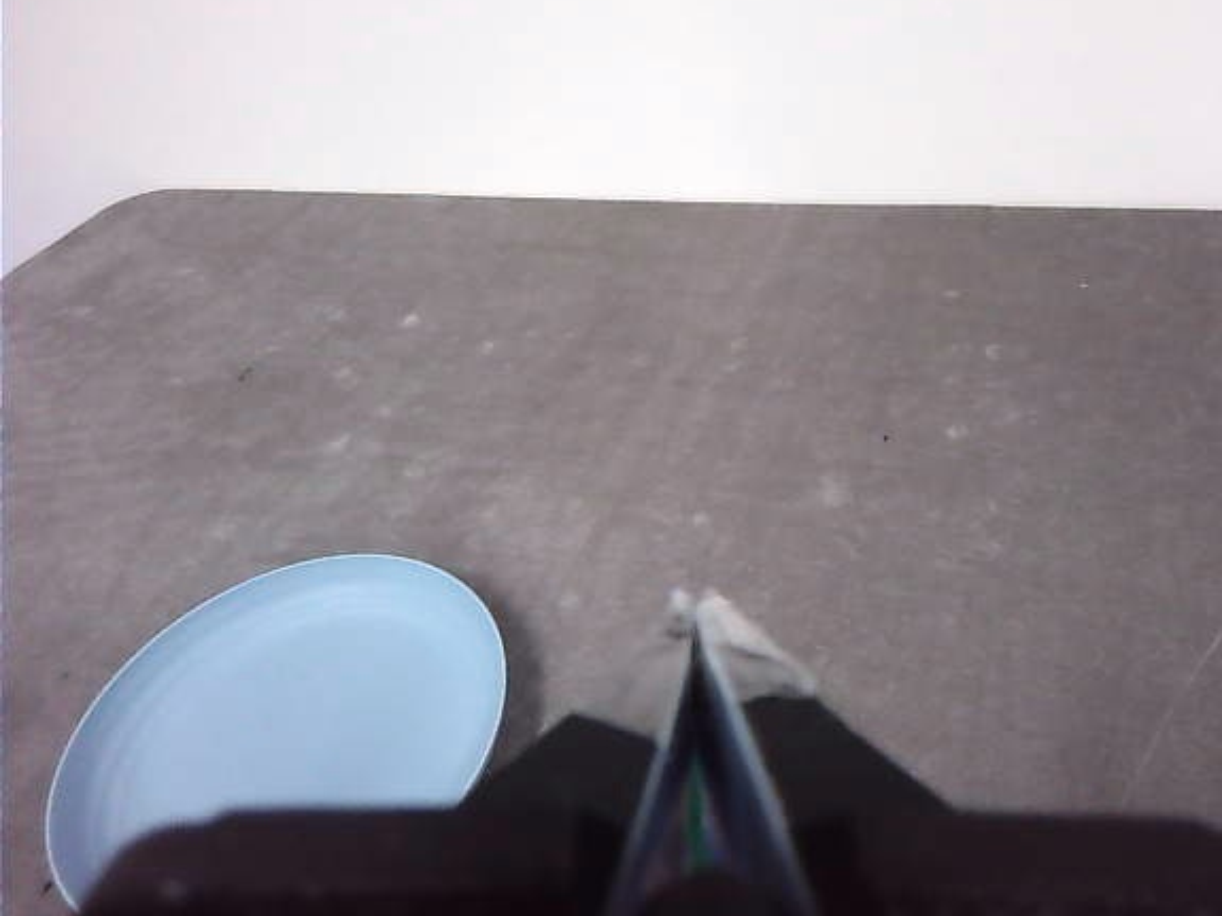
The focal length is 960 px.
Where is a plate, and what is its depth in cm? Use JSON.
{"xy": [287, 708], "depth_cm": 46.1}
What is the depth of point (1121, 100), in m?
0.69
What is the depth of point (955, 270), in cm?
69.6
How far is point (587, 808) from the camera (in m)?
0.08
